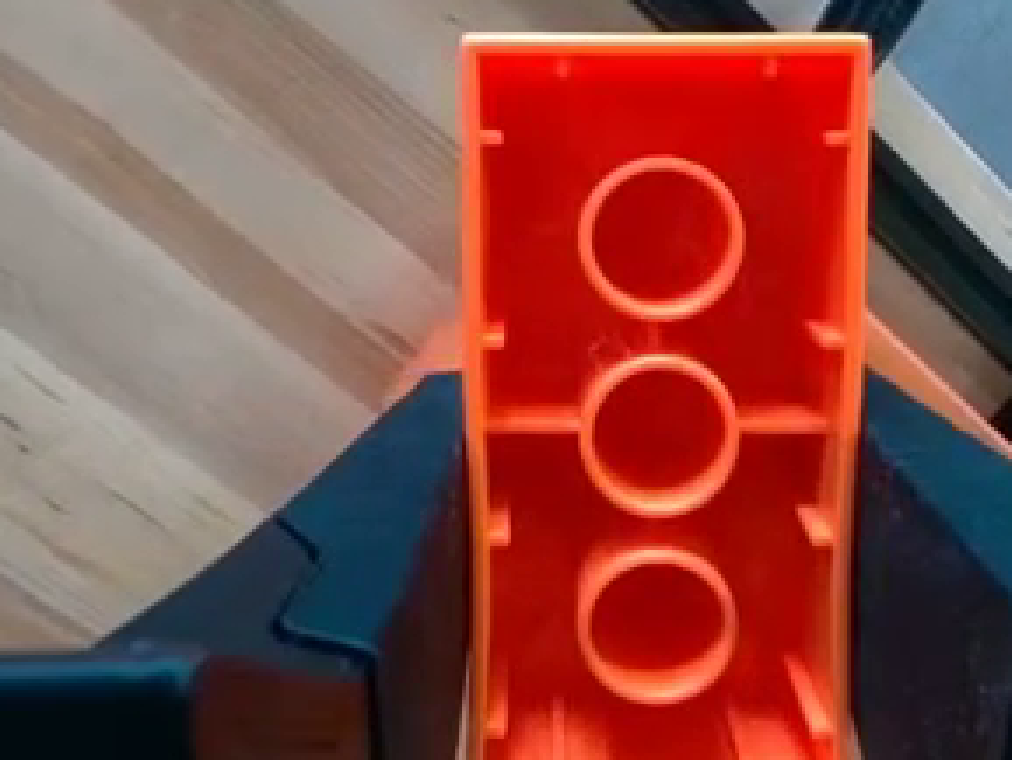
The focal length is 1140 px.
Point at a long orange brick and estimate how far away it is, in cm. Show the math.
Position in the image: (663, 520)
Edge pixels: (467, 432), (859, 432)
Span in pixels = 859 - 467 = 392 px
Real span: about 3.1 cm
Distance = focal length * real span / span in pixels = 1140 * 3.1 / 392 = 9.0 cm
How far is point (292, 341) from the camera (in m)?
0.334
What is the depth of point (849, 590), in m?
0.086
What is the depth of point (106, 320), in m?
0.321
